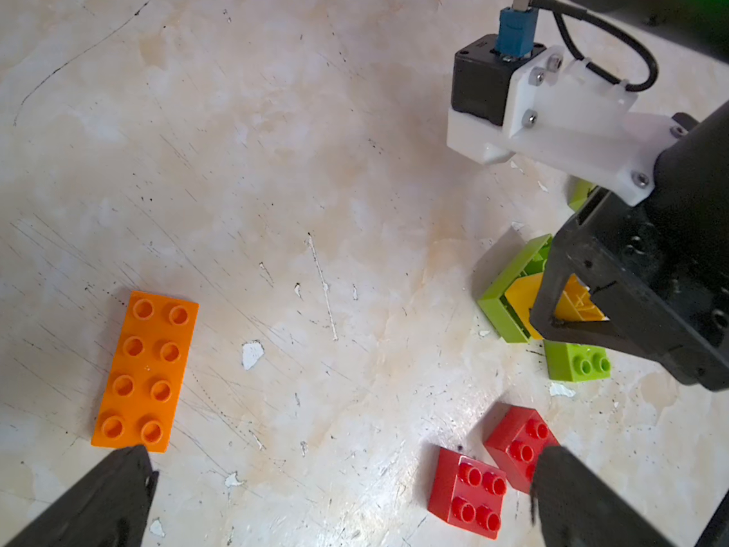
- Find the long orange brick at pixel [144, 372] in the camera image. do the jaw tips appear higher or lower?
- Lower
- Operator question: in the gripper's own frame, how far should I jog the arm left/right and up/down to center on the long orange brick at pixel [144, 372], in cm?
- 8.7 cm left, 5.6 cm down
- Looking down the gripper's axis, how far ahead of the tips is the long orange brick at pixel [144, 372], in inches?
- Roughly 3.4 in
